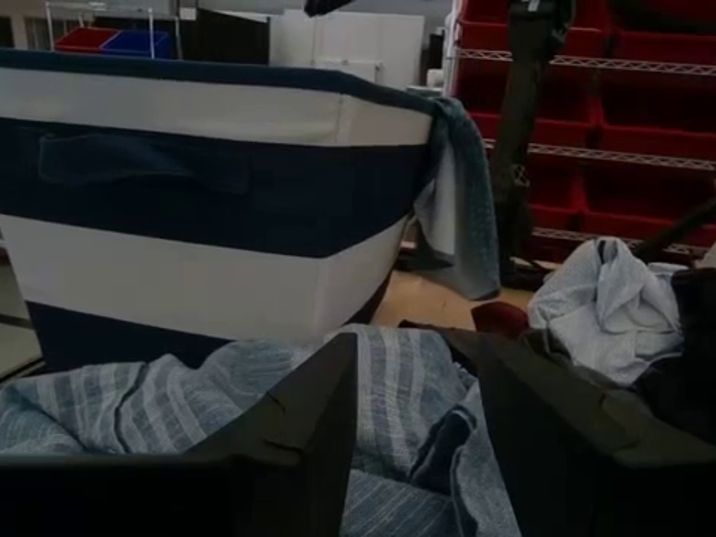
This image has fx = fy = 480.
- pixel [677, 78] distance to camera: 177.3 centimeters
- pixel [106, 182] range from camera: 30.1 centimeters
- pixel [348, 117] / pixel [273, 352] distance: 12.4 centimeters
- estimated depth of pixel [552, 194]: 211.1 centimeters
- pixel [552, 194] to pixel [351, 87] straight line: 208.5 centimeters
- pixel [351, 87] distance from viewpoint: 23.1 centimeters
- 3D dist pixel [106, 182] to pixel [677, 78]: 211.9 centimeters
